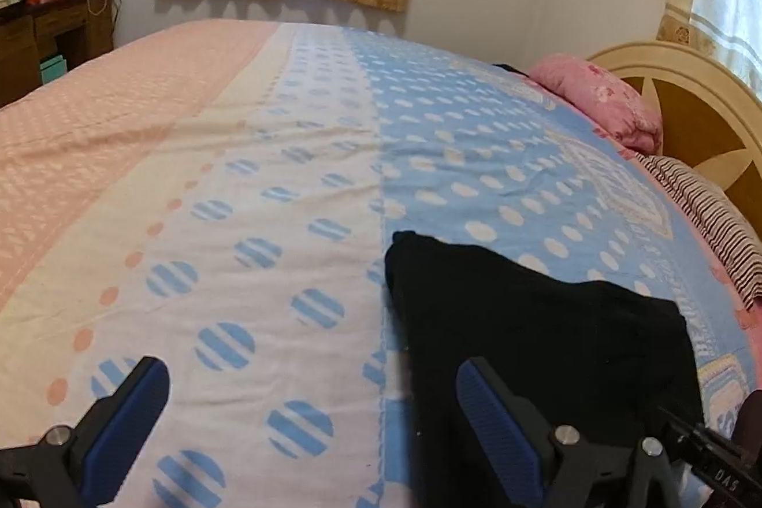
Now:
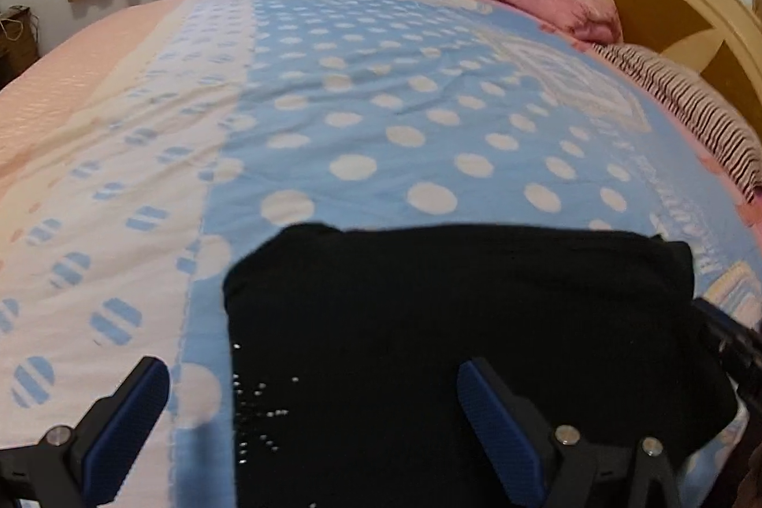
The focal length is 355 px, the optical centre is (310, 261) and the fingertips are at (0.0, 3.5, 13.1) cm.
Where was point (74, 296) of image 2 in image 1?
[266, 277]
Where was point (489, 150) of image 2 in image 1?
[564, 238]
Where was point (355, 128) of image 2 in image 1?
[475, 200]
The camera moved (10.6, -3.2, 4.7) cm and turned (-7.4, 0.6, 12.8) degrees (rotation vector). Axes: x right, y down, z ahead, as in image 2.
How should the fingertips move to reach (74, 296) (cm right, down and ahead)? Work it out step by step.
Match in image 1: (266, 277)
Lens distortion: too large to triangulate
Depth by eye ≈ 17.0 cm
Right of the camera ≈ -13.5 cm
Down from the camera ≈ 2.0 cm
From the fingertips = (right, down, depth) - fingertips = (-13.5, 2.0, 17.0) - (0.0, 3.5, 13.1) = (-13.5, -1.5, 3.9) cm
Between the fingers? no
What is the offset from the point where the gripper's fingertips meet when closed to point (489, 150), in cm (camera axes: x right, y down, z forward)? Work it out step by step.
Match in image 1: (564, 238)
Lens distortion: too large to triangulate
Depth by eye ≈ 25.6 cm
Right of the camera ≈ 14.8 cm
Down from the camera ≈ -9.2 cm
From the fingertips = (right, down, depth) - fingertips = (14.8, -9.2, 25.6) - (0.0, 3.5, 13.1) = (14.8, -12.7, 12.5) cm
Between the fingers? no
